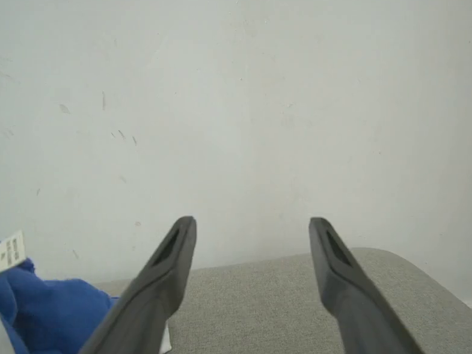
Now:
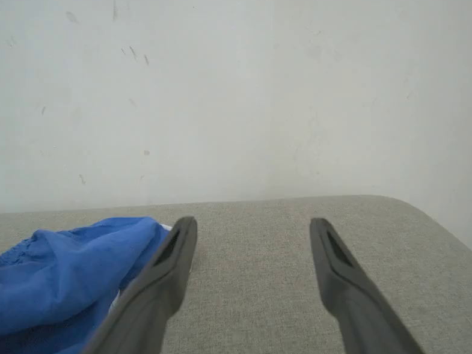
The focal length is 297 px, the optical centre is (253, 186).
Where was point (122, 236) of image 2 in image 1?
hidden
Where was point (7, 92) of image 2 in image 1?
[3, 178]
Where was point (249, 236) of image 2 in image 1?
[239, 307]
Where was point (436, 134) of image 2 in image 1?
[412, 182]
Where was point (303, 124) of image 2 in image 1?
[285, 185]
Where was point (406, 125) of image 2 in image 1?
[383, 177]
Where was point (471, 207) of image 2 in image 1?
[459, 247]
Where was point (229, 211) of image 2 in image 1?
[219, 280]
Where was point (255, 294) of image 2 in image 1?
out of view
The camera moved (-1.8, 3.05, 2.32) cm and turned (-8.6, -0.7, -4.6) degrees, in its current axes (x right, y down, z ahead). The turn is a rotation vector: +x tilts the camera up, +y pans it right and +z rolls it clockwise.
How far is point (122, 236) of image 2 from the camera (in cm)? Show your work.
Match in image 1: hidden, so can't triangulate
Depth by eye ~ 23.8 cm
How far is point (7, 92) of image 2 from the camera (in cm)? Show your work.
Match in image 1: (3, 178)
Lens distortion: too large to triangulate
Depth by eye ~ 45.8 cm
